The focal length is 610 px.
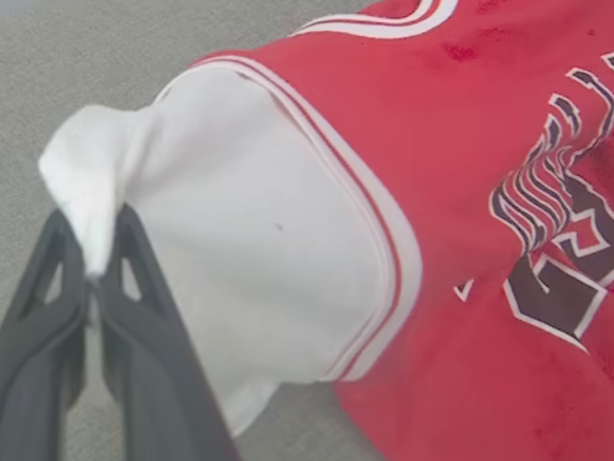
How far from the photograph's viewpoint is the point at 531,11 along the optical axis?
310 millimetres

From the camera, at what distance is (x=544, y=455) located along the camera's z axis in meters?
0.27

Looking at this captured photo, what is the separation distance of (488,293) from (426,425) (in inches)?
2.56

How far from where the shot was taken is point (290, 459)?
0.25m

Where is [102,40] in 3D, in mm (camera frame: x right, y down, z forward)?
(-127, -122, 366)

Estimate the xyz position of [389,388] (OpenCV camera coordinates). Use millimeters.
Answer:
(30, 62, 265)

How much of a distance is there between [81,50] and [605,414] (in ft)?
1.05

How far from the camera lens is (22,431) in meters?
0.06

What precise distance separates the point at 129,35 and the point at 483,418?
0.28m

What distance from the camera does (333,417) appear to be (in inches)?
10.42

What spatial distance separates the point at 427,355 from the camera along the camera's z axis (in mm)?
272

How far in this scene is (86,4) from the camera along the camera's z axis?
0.39 meters

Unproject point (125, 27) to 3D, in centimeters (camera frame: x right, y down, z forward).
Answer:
(-11.4, -13.2, 37.4)

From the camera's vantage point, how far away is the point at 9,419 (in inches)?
2.39

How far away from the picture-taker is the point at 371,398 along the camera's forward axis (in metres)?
0.26

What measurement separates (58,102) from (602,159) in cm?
28.2
